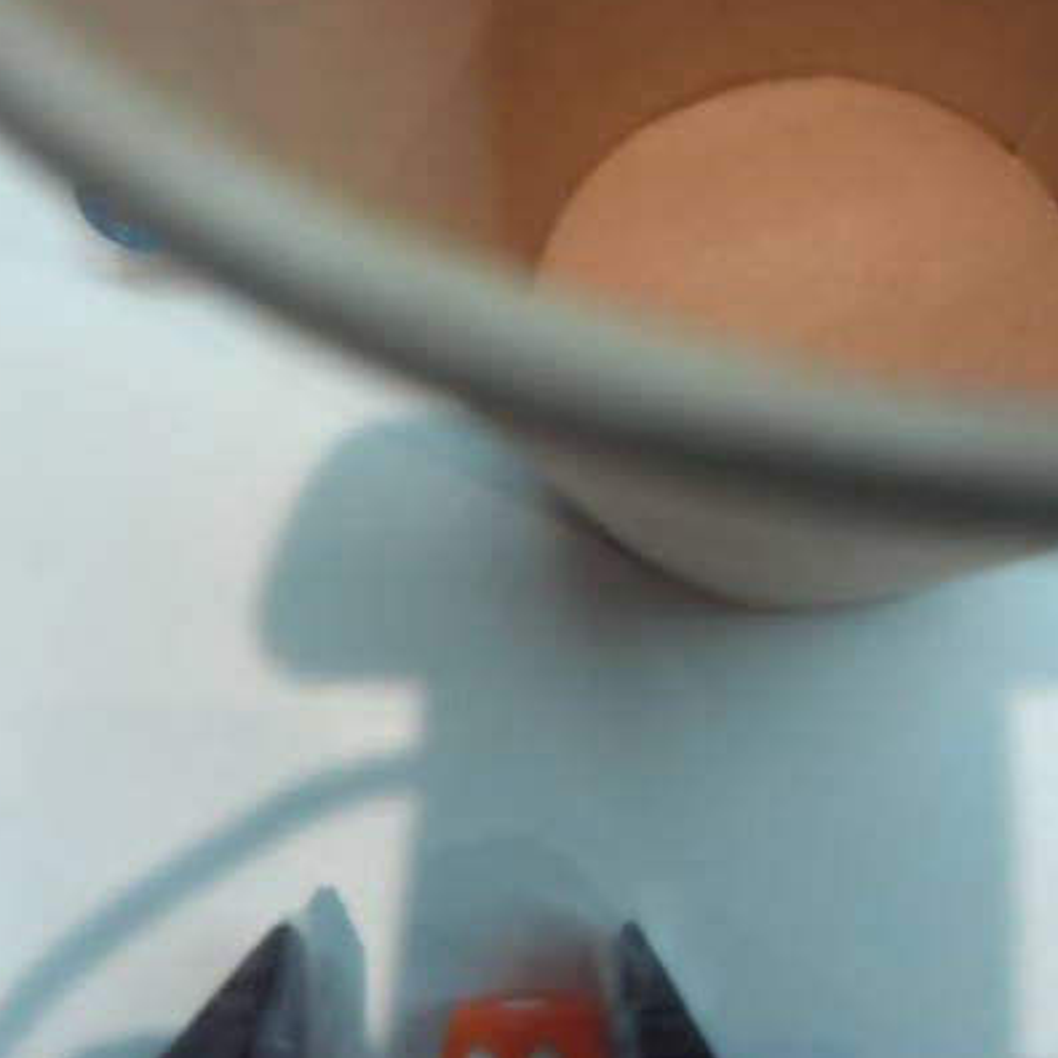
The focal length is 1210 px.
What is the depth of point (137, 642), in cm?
11.7
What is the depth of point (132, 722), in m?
0.12
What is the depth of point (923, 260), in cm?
11.3
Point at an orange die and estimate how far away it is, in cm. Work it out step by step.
Pixel: (522, 1043)
Opposite edges: (447, 1044), (607, 1044)
Span in the image = 607 - 447 = 160 px
Physical span ≈ 1.2 cm
Depth = focal length * physical span / span in the image = 1210 * 1.2 / 160 = 9.1 cm
